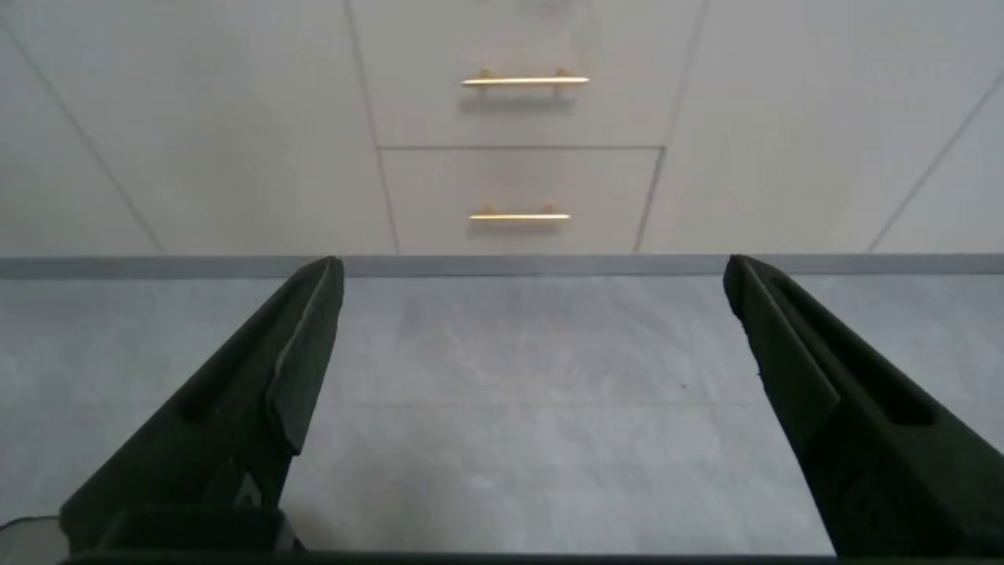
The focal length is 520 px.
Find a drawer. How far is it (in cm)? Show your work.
Position in the image: (590, 181)
Edges: (391, 201), (643, 201)
Apparent span = 643 - 391 = 252 px
Physical span ~ 40.8 cm
Depth = focal length * physical span / apparent span = 520 * 40.8 / 252 = 84.2 cm
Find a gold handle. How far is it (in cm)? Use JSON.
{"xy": [562, 79], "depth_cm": 65.5}
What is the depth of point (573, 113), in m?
0.710
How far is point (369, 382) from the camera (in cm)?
80.8
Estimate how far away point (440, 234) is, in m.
0.880
